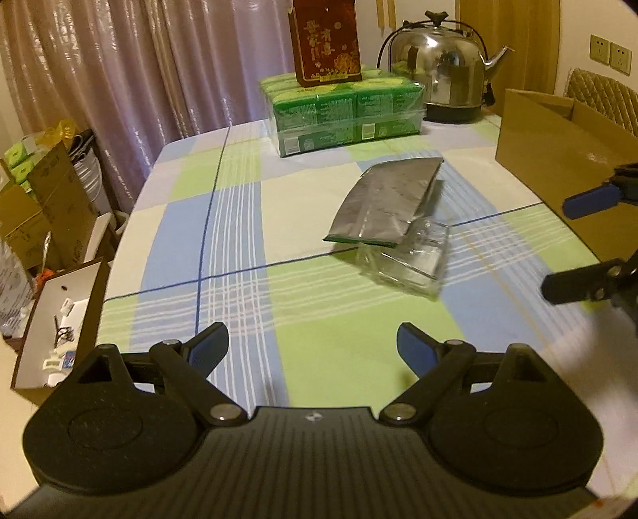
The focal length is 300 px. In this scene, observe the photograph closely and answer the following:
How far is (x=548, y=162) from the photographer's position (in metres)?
0.287

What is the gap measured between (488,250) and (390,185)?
12.4 cm

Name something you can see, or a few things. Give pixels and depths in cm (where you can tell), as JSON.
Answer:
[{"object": "brown cardboard box", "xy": [558, 160], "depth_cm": 26.6}, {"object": "clear plastic packet", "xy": [411, 260]}, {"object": "checked tablecloth", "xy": [223, 224], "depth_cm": 34.2}, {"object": "silver foil pouch", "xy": [389, 206], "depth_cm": 25.3}, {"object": "chair", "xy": [602, 96]}, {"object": "steel kettle", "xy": [443, 68], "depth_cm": 46.0}]

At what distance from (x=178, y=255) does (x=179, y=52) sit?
1.179 m

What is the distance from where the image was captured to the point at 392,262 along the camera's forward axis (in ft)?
0.785

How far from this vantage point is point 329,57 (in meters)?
0.399

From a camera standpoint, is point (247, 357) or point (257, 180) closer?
point (247, 357)

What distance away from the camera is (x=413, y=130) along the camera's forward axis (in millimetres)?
467

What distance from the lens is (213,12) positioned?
0.915m

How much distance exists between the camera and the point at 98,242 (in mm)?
907

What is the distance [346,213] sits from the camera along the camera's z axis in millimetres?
279

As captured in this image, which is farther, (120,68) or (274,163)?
(120,68)

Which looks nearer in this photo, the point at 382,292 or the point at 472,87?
the point at 382,292

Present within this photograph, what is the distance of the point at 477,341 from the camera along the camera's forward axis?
0.203 metres

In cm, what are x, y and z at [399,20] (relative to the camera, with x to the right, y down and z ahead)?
(27.8, -76.4, 71.6)

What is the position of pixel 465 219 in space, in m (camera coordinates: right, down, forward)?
(0.173, -0.041, 0.308)

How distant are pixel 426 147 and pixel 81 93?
1.478 m

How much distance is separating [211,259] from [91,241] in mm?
964
